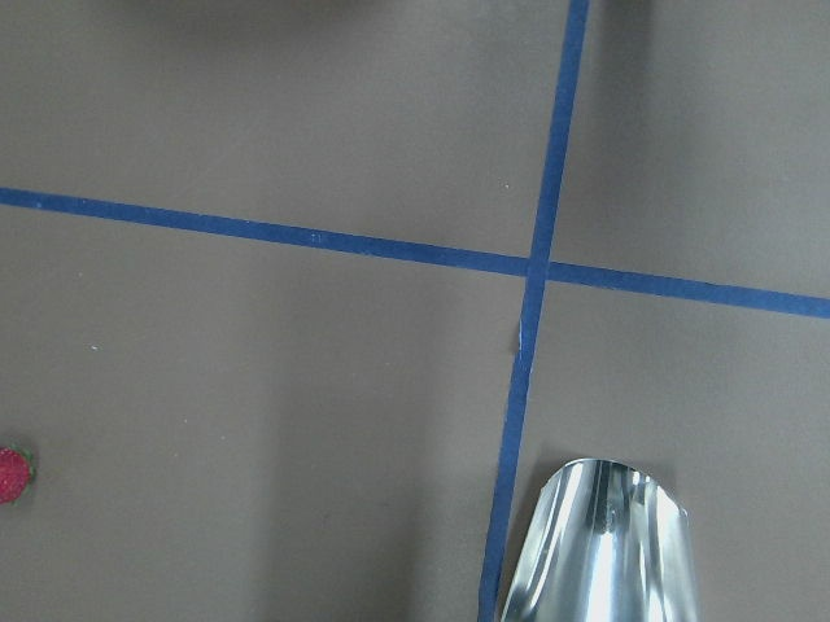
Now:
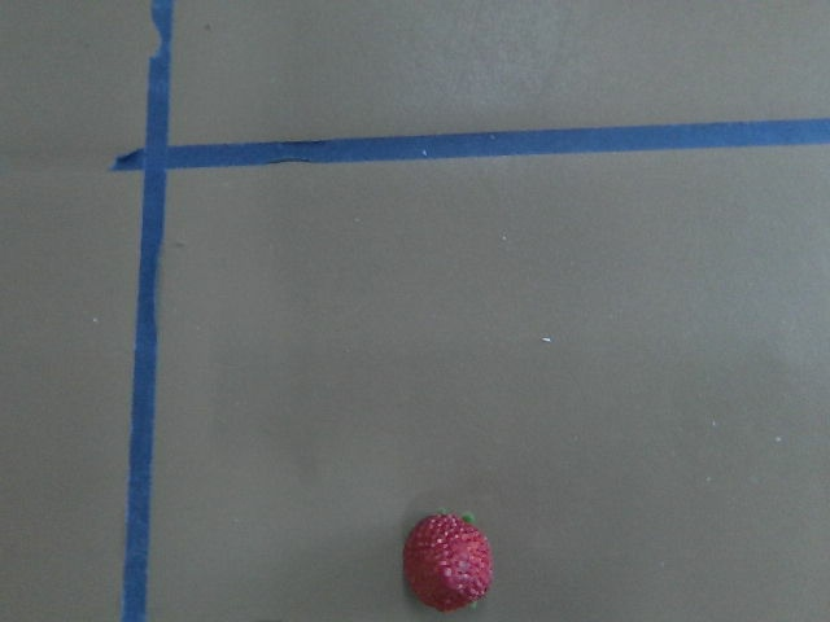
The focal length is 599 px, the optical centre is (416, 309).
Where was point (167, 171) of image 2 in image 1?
out of view
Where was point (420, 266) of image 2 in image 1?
[24, 283]
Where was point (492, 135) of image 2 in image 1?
[82, 200]
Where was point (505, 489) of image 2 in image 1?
[52, 438]
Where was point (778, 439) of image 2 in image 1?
[223, 438]
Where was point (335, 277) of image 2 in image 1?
out of view
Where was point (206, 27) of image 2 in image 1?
out of view
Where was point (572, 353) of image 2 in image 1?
[108, 359]
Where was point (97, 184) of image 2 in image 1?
out of view
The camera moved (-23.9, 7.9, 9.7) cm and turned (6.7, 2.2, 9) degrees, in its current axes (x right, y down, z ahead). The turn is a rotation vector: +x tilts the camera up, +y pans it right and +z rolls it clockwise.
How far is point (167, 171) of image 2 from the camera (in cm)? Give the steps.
In image 1: out of view, so can't triangulate
Estimated depth ~ 25.0 cm
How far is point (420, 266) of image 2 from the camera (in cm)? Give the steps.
In image 1: (24, 283)
Lens distortion: small
With the camera's turn undone = (24, 283) rotated by (-6.7, -2.2, -9) degrees = (-7, 419)
Disparity in x = -7 - 420 = -427 px
Pixels from centre = -7 - 416 = -423 px
Depth = (focal length * move right - pixels from centre * move ahead) / disparity = (599 * (-23.9) - (-423) * 9.7) / (-427) = (-14316.1 - (-4103.1)) / (-427) = -10213 / (-427) = 23.9 cm
